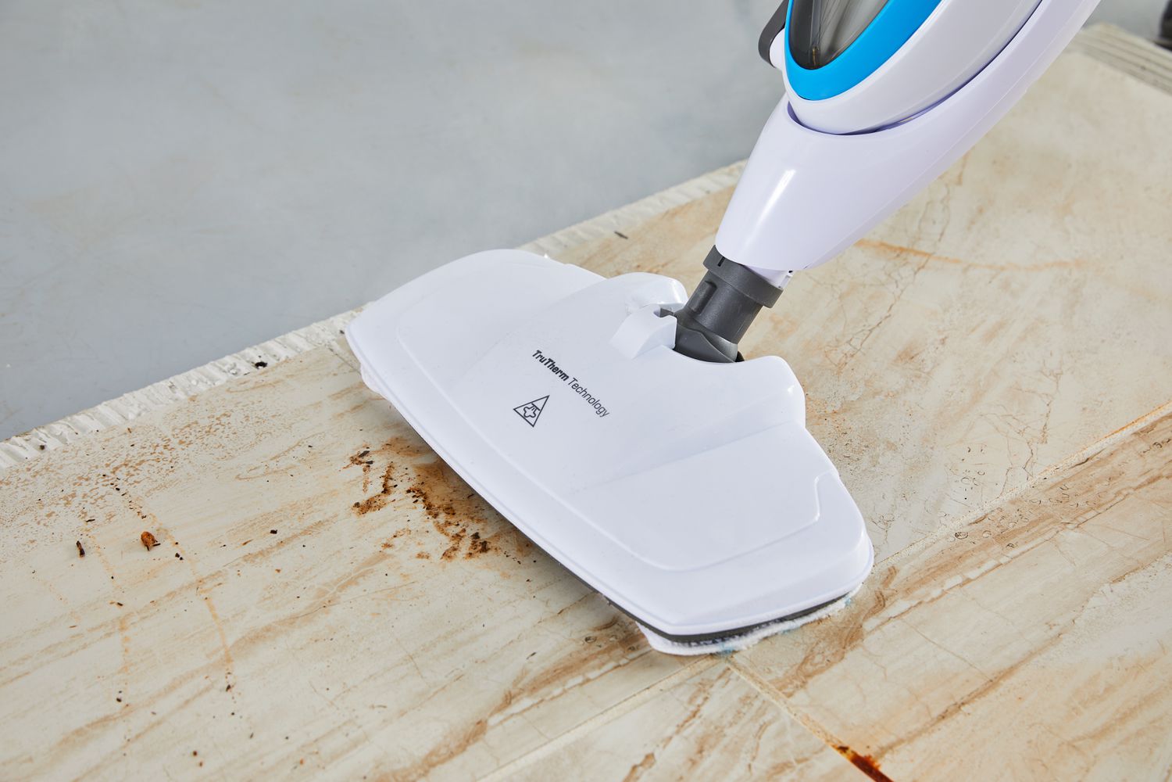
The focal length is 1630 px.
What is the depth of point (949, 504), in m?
0.92
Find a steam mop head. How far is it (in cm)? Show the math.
Pixel: (621, 444)
Opposite edges: (393, 293), (843, 596)
Span in pixels = sqrt((843 - 393)**2 + (596 - 293)**2) = 543 px
True span ~ 27.7 cm
Depth = focal length * true span / span in pixels = 1630 * 27.7 / 543 = 83.2 cm
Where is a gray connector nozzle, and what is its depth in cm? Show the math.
Pixel: (721, 310)
Opposite edges: (691, 356), (748, 269)
Span in pixels = sqrt((748 - 691)**2 + (356 - 269)**2) = 104 px
True span ~ 5.5 cm
Depth = focal length * true span / span in pixels = 1630 * 5.5 / 104 = 86.2 cm
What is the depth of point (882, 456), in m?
0.95
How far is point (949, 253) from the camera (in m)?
1.13
